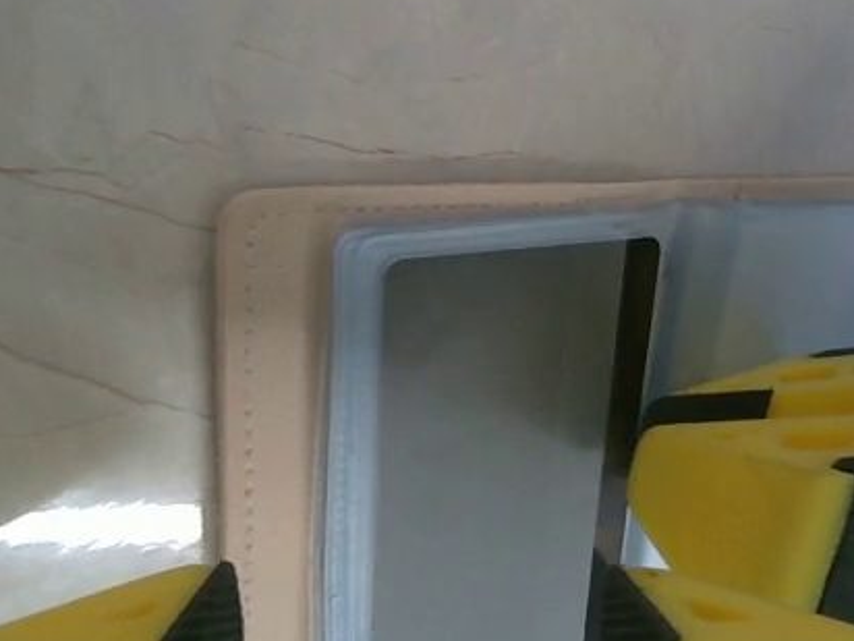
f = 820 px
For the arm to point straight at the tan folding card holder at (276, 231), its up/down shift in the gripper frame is 3 centimetres up.
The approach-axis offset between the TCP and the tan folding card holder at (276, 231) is 4 centimetres.
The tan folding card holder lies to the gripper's left.
